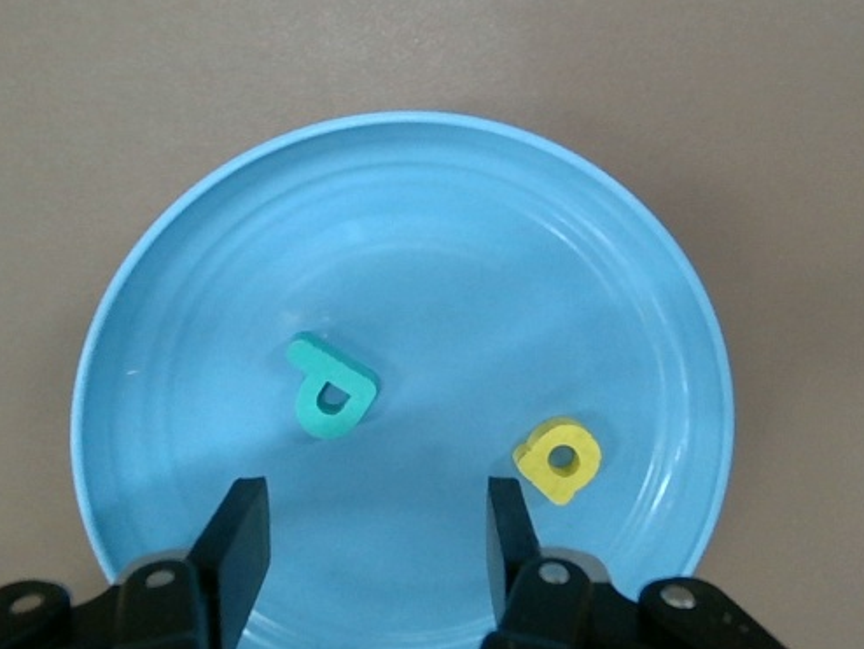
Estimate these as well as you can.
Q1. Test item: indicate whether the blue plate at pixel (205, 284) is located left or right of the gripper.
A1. left

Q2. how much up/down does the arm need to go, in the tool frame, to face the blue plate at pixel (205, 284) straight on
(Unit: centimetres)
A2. up 5.0 cm

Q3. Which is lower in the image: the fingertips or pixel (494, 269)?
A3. the fingertips

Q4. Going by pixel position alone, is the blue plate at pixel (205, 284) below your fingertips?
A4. no

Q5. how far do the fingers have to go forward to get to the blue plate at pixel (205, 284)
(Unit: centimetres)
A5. 4.7 cm

